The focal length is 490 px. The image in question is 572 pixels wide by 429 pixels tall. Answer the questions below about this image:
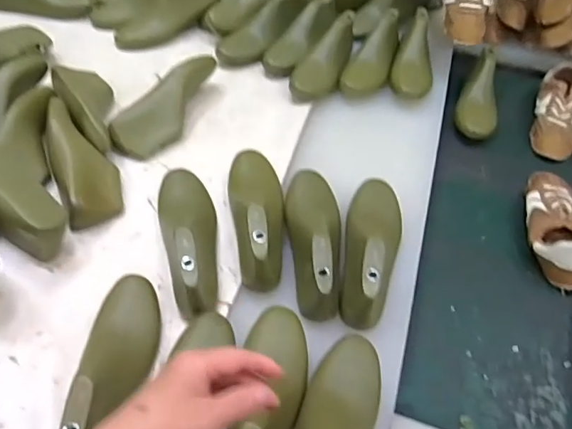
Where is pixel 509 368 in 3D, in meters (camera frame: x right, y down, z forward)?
(0.301, 0.209, 0.680)

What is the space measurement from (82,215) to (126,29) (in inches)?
19.49

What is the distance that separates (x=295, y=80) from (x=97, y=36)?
0.45 m

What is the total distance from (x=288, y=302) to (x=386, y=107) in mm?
460

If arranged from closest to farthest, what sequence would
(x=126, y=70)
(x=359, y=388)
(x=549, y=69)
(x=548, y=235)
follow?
(x=359, y=388) → (x=548, y=235) → (x=126, y=70) → (x=549, y=69)

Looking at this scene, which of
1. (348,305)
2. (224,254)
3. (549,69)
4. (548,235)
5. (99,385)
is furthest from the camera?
(549,69)

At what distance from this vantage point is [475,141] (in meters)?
0.95

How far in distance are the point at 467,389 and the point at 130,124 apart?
631mm

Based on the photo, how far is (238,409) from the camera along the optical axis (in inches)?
12.85

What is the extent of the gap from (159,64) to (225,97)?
0.17m

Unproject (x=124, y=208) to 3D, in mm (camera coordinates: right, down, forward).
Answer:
(-250, -9, 731)

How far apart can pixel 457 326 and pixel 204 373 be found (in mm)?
484

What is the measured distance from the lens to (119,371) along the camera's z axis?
1.660ft

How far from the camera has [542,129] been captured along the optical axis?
37.62 inches

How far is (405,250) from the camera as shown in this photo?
2.377 feet

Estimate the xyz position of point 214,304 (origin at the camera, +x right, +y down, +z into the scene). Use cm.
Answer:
(-9.3, 11.5, 61.8)

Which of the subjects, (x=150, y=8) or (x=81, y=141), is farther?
(x=150, y=8)

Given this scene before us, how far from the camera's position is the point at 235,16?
995 millimetres

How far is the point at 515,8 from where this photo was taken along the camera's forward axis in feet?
3.54

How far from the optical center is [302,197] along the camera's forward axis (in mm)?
720

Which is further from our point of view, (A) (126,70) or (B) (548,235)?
(A) (126,70)

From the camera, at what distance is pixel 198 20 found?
104.5 centimetres

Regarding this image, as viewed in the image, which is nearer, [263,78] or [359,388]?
[359,388]
